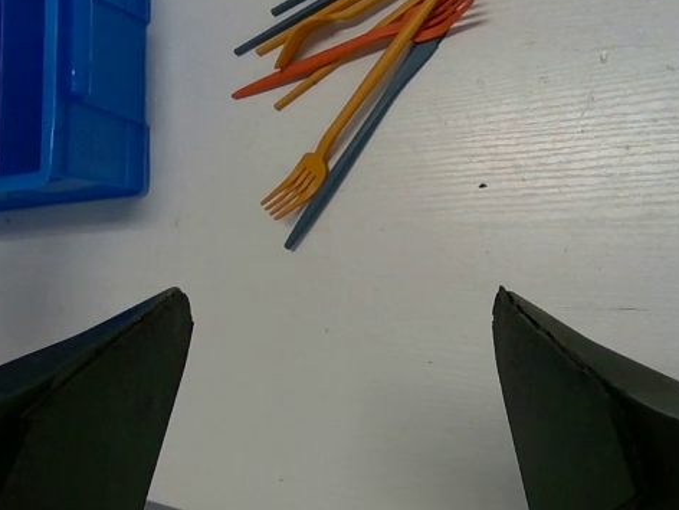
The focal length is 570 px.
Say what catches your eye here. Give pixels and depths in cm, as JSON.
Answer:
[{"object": "red fork", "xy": [364, 45], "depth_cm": 33.8}, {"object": "orange fork", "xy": [334, 126], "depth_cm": 34.2}, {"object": "table", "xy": [623, 175], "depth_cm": 27.4}]

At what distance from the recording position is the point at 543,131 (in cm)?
29.4

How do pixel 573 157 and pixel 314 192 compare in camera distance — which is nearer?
pixel 573 157

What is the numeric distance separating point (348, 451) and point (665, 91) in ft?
0.862

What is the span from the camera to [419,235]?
325 mm

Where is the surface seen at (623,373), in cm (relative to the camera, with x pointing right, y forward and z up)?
(4.6, 8.9, -1.9)

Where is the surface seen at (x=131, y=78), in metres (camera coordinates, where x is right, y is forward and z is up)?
(-0.153, 0.419, 0.131)

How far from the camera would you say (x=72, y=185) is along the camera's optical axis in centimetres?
39.2

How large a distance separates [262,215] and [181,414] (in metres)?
0.154

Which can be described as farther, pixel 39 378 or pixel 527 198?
pixel 527 198

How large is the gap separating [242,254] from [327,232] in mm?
67

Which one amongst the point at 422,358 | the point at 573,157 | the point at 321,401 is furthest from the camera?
the point at 321,401

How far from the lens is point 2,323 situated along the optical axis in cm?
50.9

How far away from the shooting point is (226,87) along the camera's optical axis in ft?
1.302

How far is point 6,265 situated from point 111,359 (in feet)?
1.561

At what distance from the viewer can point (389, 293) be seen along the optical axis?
1.093 ft

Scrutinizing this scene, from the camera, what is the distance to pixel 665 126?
0.871 feet

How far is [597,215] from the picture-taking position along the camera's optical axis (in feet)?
0.916
